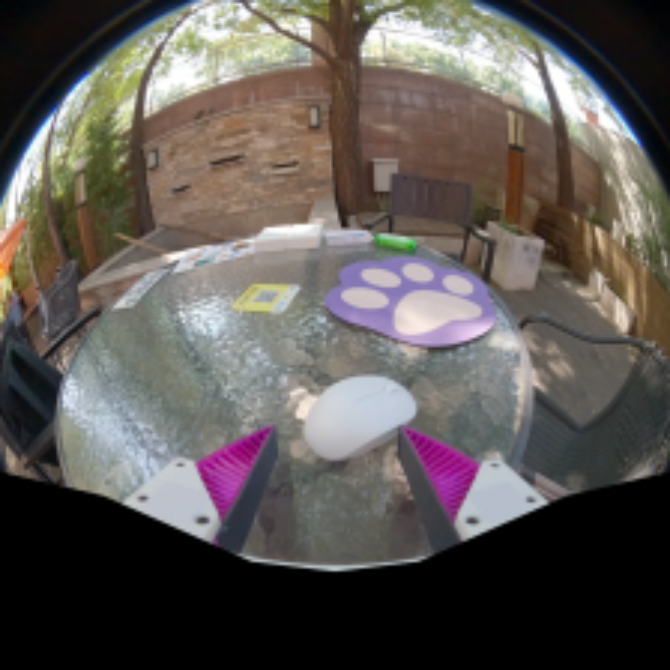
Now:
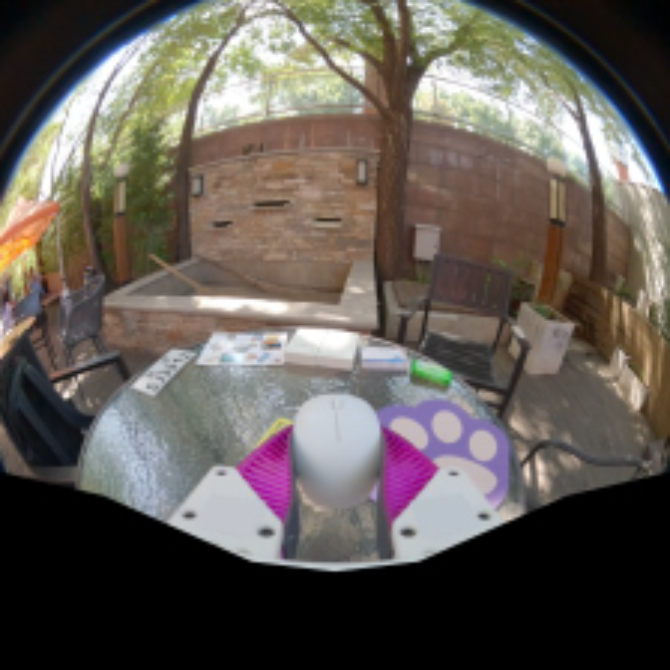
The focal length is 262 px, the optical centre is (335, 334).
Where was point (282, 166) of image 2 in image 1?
[234, 123]
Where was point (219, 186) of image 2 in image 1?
[174, 155]
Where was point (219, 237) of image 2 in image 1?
[180, 202]
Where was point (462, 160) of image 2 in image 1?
[415, 98]
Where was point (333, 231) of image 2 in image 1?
[291, 175]
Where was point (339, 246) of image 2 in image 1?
[298, 189]
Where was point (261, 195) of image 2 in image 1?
[216, 154]
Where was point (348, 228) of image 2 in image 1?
[306, 171]
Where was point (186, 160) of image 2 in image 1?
[140, 138]
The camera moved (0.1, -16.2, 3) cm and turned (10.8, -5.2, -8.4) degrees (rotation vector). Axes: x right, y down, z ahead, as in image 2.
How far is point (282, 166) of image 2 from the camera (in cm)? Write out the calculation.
Same point in image 1: (234, 123)
Lens distortion: too large to triangulate
Depth ≈ 269.6 cm
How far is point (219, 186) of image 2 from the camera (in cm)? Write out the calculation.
Same point in image 1: (174, 155)
Lens distortion: too large to triangulate
Depth ≈ 286.6 cm
